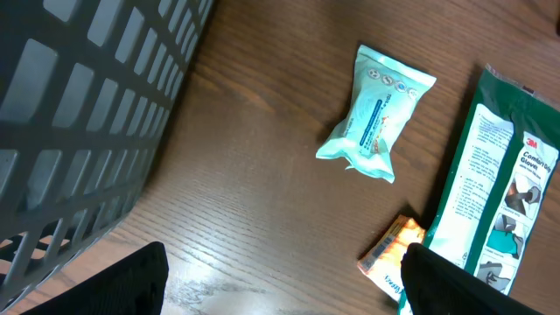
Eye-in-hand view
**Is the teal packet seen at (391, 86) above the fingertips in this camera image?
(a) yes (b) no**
a

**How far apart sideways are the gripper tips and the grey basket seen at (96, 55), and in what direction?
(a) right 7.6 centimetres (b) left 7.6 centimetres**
b

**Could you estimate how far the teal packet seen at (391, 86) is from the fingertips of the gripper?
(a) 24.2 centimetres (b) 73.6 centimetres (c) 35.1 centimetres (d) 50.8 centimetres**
a

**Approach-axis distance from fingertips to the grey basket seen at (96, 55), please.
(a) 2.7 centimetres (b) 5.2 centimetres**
b

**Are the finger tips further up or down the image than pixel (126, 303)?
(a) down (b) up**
b

